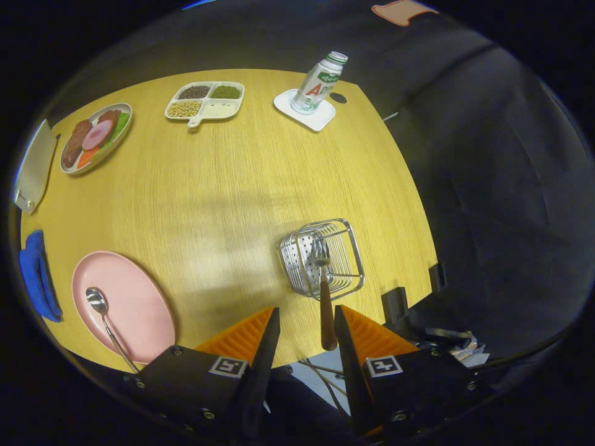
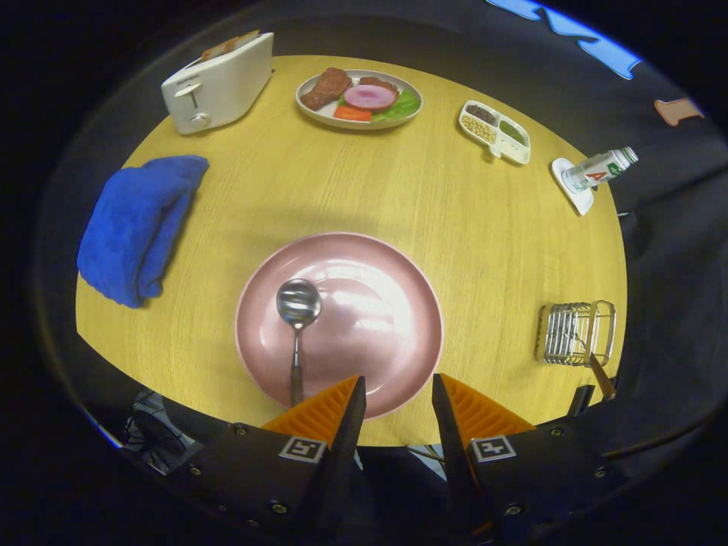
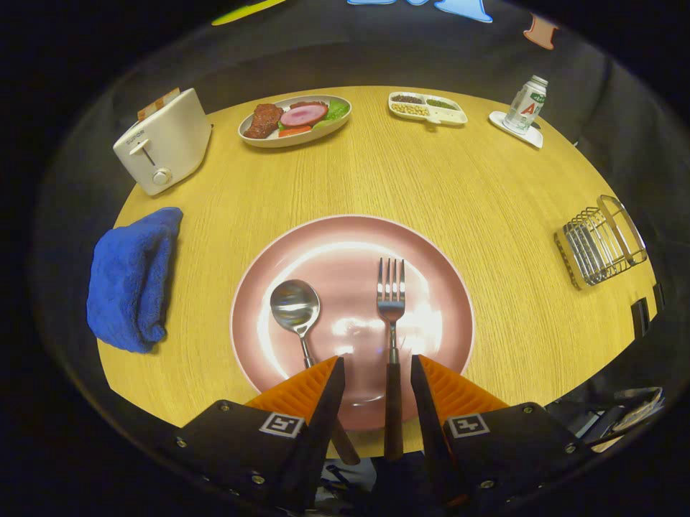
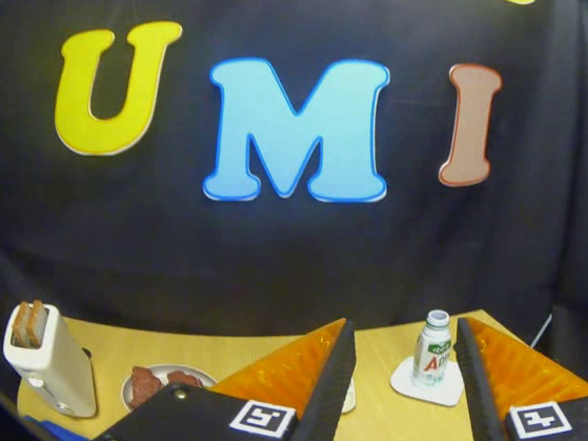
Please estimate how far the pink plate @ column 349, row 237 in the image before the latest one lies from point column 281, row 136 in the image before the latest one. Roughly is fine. ~25 cm
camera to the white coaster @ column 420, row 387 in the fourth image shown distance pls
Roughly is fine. ~53 cm
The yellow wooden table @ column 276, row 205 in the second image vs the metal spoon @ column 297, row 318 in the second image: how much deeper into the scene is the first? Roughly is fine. ~4 cm
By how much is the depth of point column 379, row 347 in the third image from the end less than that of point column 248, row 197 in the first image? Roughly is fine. 7 cm
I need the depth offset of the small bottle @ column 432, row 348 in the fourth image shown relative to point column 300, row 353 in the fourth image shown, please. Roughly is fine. ~37 cm
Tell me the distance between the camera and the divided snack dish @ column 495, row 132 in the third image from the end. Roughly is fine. ~34 cm
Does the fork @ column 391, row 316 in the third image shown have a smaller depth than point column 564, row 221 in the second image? yep
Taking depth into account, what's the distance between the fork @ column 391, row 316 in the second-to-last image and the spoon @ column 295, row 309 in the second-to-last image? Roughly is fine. ~8 cm
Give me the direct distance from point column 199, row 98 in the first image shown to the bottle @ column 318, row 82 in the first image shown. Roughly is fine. ~25 cm
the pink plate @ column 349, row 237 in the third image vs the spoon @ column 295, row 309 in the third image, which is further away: the pink plate
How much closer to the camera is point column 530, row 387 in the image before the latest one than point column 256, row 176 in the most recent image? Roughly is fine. 50 cm
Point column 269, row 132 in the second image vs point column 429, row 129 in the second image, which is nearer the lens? point column 269, row 132 in the second image
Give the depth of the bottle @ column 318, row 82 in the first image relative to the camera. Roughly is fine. ~30 cm
